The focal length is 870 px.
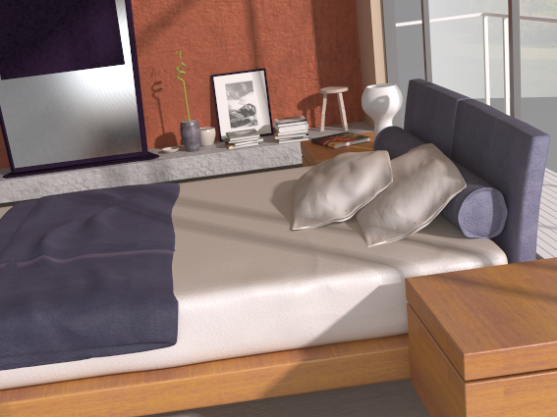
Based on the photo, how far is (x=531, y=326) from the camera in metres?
2.39

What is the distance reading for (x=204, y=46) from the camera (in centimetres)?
730

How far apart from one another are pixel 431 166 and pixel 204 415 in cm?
129

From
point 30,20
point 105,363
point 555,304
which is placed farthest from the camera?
point 30,20

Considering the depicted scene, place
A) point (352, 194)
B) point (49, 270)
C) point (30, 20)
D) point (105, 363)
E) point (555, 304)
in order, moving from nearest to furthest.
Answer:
point (555, 304)
point (105, 363)
point (49, 270)
point (352, 194)
point (30, 20)

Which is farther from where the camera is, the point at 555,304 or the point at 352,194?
the point at 352,194

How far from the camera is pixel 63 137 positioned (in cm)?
688

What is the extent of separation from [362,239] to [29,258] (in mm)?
1314

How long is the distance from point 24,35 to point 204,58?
57.9 inches

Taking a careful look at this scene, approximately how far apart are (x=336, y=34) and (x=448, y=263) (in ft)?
15.4

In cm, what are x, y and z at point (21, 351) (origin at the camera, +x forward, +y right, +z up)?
(285, -86, -48)

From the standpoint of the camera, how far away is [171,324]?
9.43ft

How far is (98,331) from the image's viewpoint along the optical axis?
2857 millimetres

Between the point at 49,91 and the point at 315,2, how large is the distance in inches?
90.0

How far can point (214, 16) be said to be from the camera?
7254mm

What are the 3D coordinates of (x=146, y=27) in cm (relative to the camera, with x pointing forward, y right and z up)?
(722, -108, 147)

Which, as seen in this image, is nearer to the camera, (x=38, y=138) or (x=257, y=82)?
(x=38, y=138)

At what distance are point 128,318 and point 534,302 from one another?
1287mm

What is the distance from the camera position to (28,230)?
12.8 ft

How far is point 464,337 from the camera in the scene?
93.3 inches

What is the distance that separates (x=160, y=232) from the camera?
12.0ft

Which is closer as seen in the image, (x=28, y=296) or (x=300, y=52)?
(x=28, y=296)

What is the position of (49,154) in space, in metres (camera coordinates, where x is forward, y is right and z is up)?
(6.90, -1.82, 0.43)
